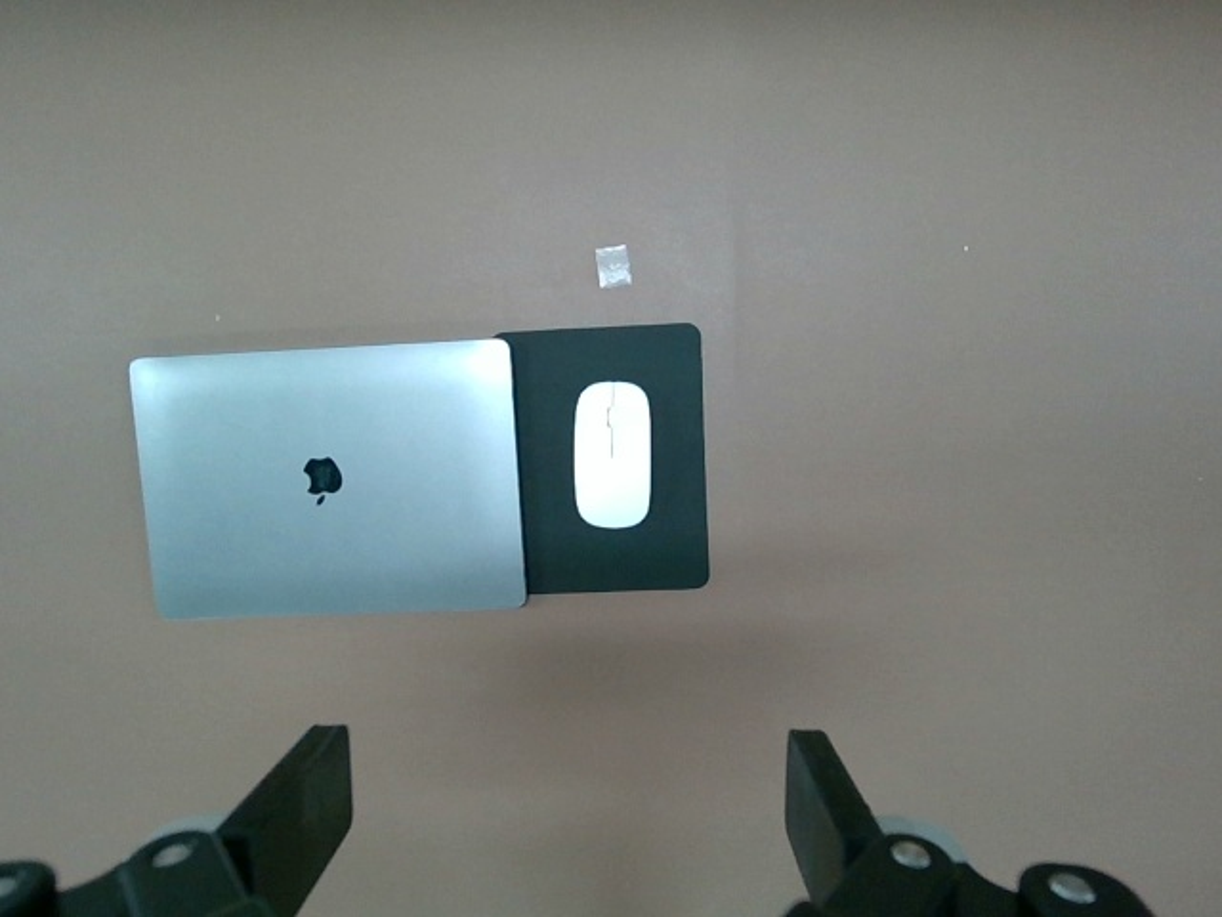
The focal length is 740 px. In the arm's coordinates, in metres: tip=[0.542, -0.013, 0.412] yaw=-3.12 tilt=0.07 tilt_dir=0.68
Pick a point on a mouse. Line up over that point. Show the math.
Mouse: at (613, 449)
Going straight down, the gripper lands at: (633, 477)
Gap right in the picture ≈ -0.016 m
Gap up in the picture ≈ 0.022 m
Picture right, in the arm's axes = (cos(yaw), sin(yaw)) = (cos(-3.12), sin(-3.12)) = (-1.000, -0.022)
Picture up, in the arm's axes = (-sin(yaw), cos(yaw)) = (0.022, -1.000)
Move = gap right × picture right + gap up × picture up = -0.016 × (-1.000, -0.022) + 0.022 × (0.022, -1.000) = (0.016, -0.022) m
Goal = tip + move = (0.542, -0.013) + (0.016, -0.022) = (0.558, -0.035) m
Length of the move = √(0.016² + (-0.022)²) = 0.027 m
Lined up before moving (within 0.02 m)? 0.027 ≥ 0.02, so no
